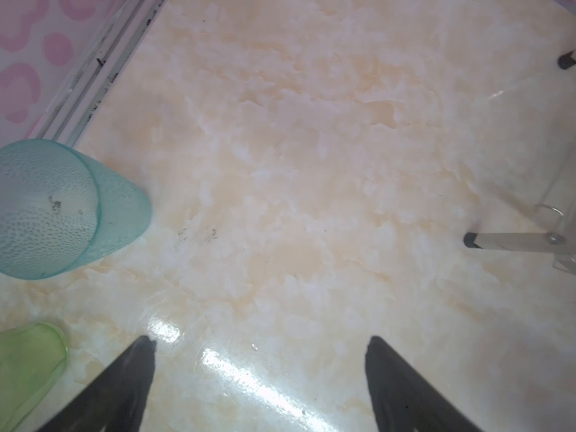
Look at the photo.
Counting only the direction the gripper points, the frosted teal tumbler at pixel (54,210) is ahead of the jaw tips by 2.9 inches.
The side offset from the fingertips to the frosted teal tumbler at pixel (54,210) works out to 4.7 inches to the left.
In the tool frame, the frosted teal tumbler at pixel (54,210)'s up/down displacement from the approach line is 0.8 inches up.
